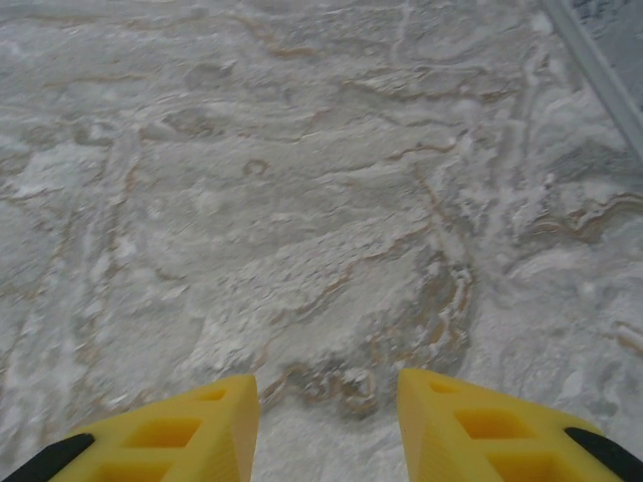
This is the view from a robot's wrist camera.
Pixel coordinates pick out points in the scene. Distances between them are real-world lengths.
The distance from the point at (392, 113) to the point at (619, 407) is two hundred five millimetres.
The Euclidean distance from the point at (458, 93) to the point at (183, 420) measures two hundred fifty-eight millimetres.
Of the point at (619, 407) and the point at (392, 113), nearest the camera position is the point at (619, 407).
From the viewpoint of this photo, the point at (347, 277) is two hundred seventeen millimetres away.
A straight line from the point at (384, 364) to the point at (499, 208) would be one hundred fifteen millimetres long.
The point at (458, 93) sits two hundred sixty millimetres from the camera.
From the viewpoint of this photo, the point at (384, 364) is two hundred two millimetres away.
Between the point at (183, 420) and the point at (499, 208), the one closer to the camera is the point at (183, 420).
